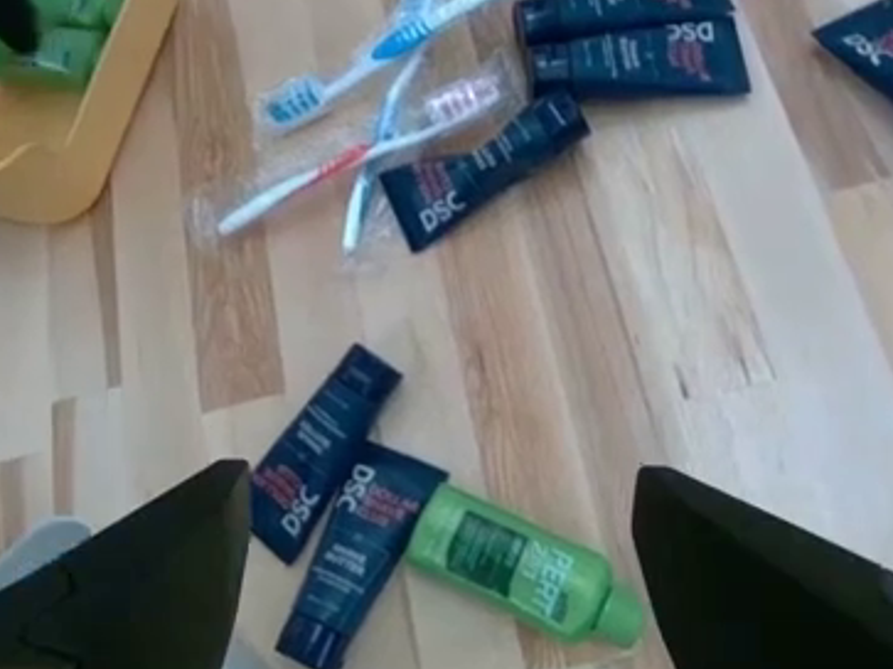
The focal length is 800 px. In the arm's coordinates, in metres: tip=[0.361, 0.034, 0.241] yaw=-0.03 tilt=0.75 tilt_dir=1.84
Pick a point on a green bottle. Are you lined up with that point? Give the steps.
Green bottle: at (495, 554)
Going straight down, the gripper lands at: (544, 597)
Gap right in the picture: about -0.019 m
Gap up in the picture: about 0.017 m
Picture right, in the arm's axes = (cos(yaw), sin(yaw)) = (cos(-0.03), sin(-0.03)) = (1.000, -0.030)
Picture up, in the arm's axes = (-sin(yaw), cos(yaw)) = (0.030, 1.000)
Move = gap right * picture right + gap up * picture up = -0.019 * (1.000, -0.030) + 0.017 * (0.030, 1.000) = (-0.018, 0.018) m
New position = tip + move = (0.361, 0.034) + (-0.018, 0.018) = (0.343, 0.052) m
Length of the move = sqrt((-0.018)^2 + 0.018^2) = 0.025 m
Lined up (within 0.02 m)? 0.025 >= 0.02, so no
